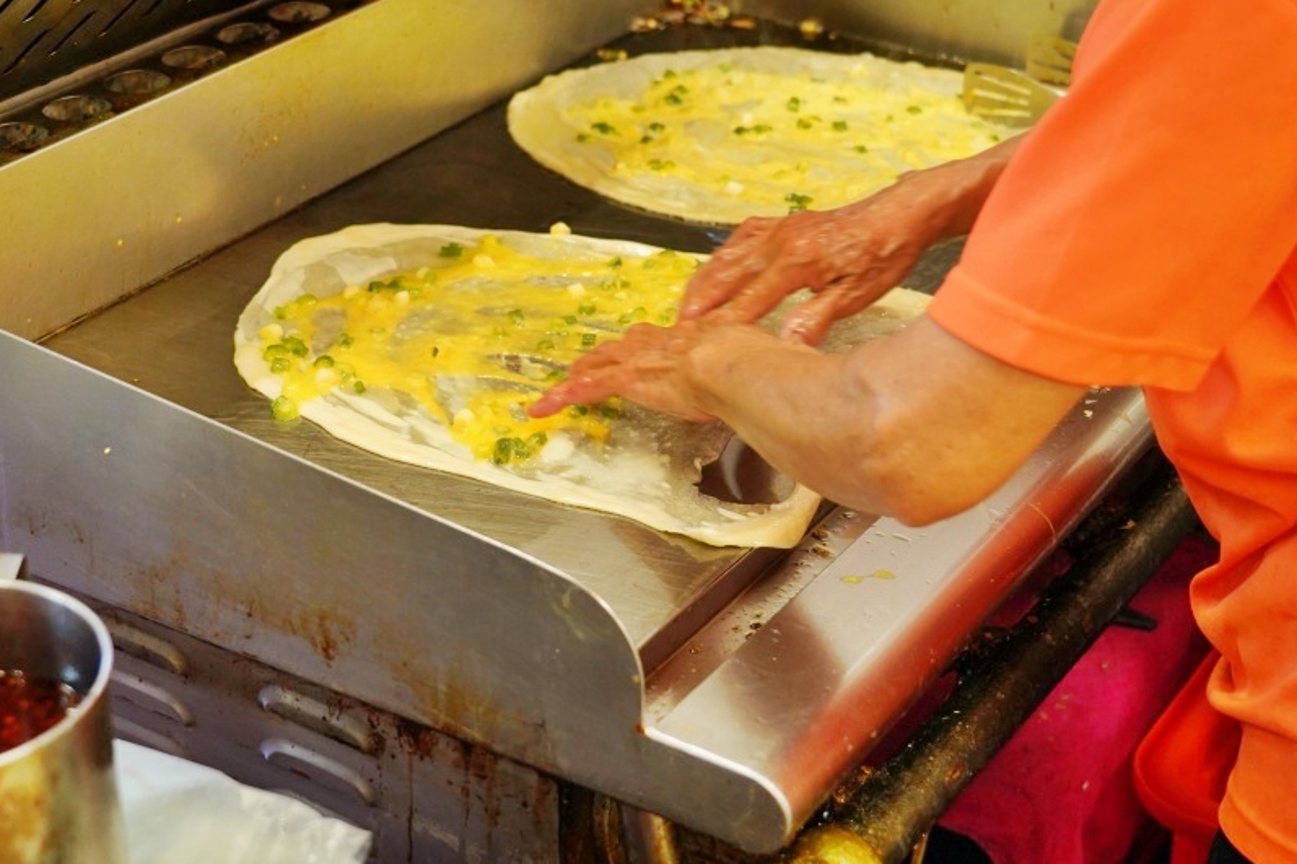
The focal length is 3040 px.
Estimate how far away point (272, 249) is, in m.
1.98
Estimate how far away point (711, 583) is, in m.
1.65
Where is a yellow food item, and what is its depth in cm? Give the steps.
Pixel: (490, 357)
Edge pixels: (253, 300), (816, 493)
Size in the image = sqrt((816 - 253)^2 + (493 - 300)^2) = 595 px
Actual size: about 36.5 cm
Distance from the camera = focal length * actual size / size in the image = 3040 * 36.5 / 595 = 186.5 cm
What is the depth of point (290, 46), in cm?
196.3
